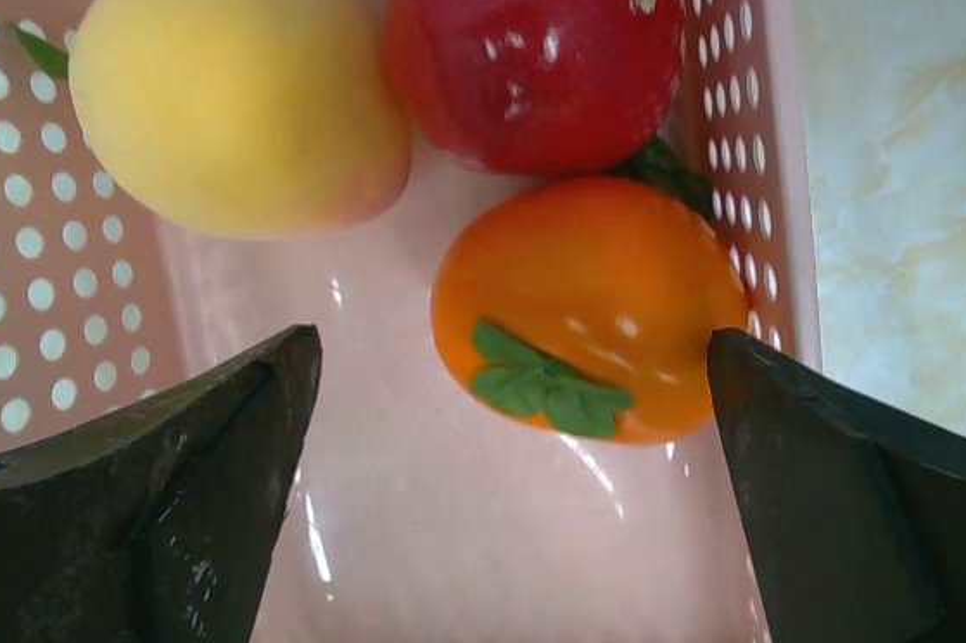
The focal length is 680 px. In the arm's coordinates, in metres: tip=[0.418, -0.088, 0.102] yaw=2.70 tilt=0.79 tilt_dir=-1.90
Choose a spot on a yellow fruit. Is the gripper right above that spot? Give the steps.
Yellow fruit: at (230, 95)
Going straight down, the gripper lands at: (522, 326)
Gap right in the image: about -0.067 m
Gap up in the image: about 0.053 m
Image right, in the arm's axes = (cos(yaw), sin(yaw)) = (cos(2.70), sin(2.70)) = (-0.904, 0.427)
Image up, in the arm's axes = (-sin(yaw), cos(yaw)) = (-0.427, -0.904)
Move = gap right * image right + gap up * image up = -0.067 * (-0.904, 0.427) + 0.053 * (-0.427, -0.904) = (0.038, -0.077) m
Goal = tip + move = (0.418, -0.088) + (0.038, -0.077) = (0.456, -0.165) m
Length of the move = sqrt(0.038^2 + (-0.077)^2) = 0.086 m
Lined up (within 0.02 m)? 0.086 >= 0.02, so no
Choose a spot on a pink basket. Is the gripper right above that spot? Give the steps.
Pink basket: at (450, 528)
Going straight down, the gripper lands at: (522, 326)
Gap right in the image: about -0.034 m
Gap up in the image: about -0.090 m
Image right, in the arm's axes = (cos(yaw), sin(yaw)) = (cos(2.70), sin(2.70)) = (-0.904, 0.427)
Image up, in the arm's axes = (-sin(yaw), cos(yaw)) = (-0.427, -0.904)
Move = gap right * image right + gap up * image up = -0.034 * (-0.904, 0.427) + (-0.090) * (-0.427, -0.904) = (0.069, 0.067) m
Goal = tip + move = (0.418, -0.088) + (0.069, 0.067) = (0.487, -0.021) m
Length of the move = sqrt(0.069^2 + 0.067^2) = 0.096 m
Lined up (within 0.02 m)? 0.096 >= 0.02, so no
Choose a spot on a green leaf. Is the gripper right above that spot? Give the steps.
Green leaf: at (576, 413)
Going straight down, the gripper lands at: (522, 326)
Gap right in the image: about 0.013 m
Gap up in the image: about -0.023 m
Image right, in the arm's axes = (cos(yaw), sin(yaw)) = (cos(2.70), sin(2.70)) = (-0.904, 0.427)
Image up, in the arm's axes = (-sin(yaw), cos(yaw)) = (-0.427, -0.904)
Move = gap right * image right + gap up * image up = 0.013 * (-0.904, 0.427) + (-0.023) * (-0.427, -0.904) = (-0.002, 0.026) m
Goal = tip + move = (0.418, -0.088) + (-0.002, 0.026) = (0.416, -0.062) m
Length of the move = sqrt((-0.002)^2 + 0.026^2) = 0.026 m
Lined up (within 0.02 m)? 0.026 >= 0.02, so no
